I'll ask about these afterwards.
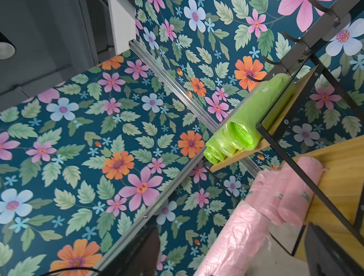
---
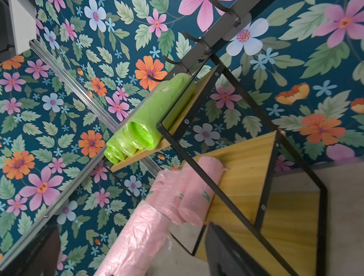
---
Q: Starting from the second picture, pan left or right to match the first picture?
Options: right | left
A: left
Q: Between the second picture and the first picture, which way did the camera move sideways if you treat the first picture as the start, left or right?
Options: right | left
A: right
